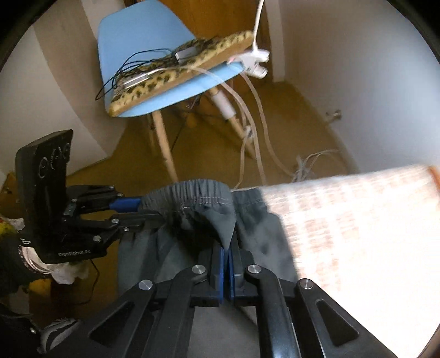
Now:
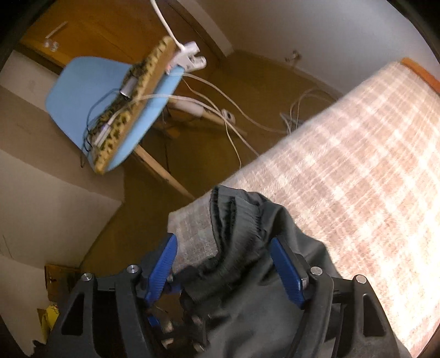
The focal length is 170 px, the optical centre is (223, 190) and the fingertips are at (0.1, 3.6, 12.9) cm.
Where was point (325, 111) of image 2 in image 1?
[353, 176]
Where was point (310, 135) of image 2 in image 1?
[336, 189]
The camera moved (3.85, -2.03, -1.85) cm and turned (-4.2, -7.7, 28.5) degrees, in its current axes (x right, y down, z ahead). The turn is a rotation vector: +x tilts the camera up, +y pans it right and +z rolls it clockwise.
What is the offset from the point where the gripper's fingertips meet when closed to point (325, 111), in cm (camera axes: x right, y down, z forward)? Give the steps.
Match in image 1: (353, 176)
Lens distortion: too large to triangulate
Estimated depth ~ 16.4 cm
Right of the camera ~ 12.4 cm
Down from the camera ~ -9.6 cm
Offset = (right, down, depth) - fingertips = (12.4, -9.6, 16.4) - (0.1, 3.6, 12.9) = (12.3, -13.2, 3.5) cm
Between the fingers? no
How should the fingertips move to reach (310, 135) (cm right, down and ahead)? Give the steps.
Match in image 1: (336, 189)
Lens distortion: too large to triangulate
Estimated depth ~ 16.7 cm
Right of the camera ~ 9.7 cm
Down from the camera ~ -6.2 cm
Offset = (right, down, depth) - fingertips = (9.7, -6.2, 16.7) - (0.1, 3.6, 12.9) = (9.6, -9.8, 3.8) cm
Between the fingers? no
